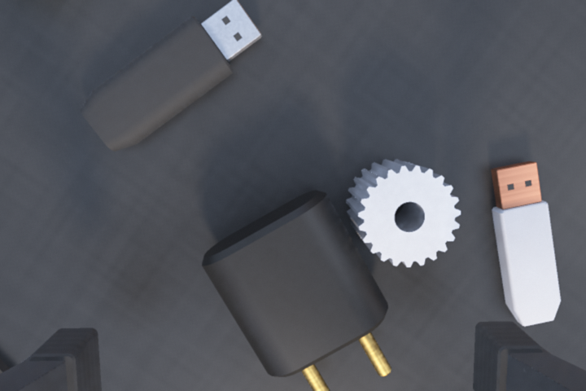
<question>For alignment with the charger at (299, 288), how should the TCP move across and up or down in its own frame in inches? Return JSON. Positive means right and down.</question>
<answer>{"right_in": 0.1, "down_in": -0.7}</answer>
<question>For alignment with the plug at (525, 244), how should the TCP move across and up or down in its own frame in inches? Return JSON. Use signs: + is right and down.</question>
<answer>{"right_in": 2.8, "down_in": -1.0}</answer>
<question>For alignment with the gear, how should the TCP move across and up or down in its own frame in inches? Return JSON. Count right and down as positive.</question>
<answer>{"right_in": 1.4, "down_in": -1.3}</answer>
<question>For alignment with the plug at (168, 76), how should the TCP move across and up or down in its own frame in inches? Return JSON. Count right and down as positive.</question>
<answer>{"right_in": -1.3, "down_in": -2.8}</answer>
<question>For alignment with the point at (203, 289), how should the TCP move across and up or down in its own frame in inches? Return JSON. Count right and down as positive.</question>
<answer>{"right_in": -1.0, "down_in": -0.4}</answer>
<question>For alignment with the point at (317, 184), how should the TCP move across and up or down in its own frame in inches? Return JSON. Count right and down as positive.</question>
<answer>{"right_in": 0.4, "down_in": -1.6}</answer>
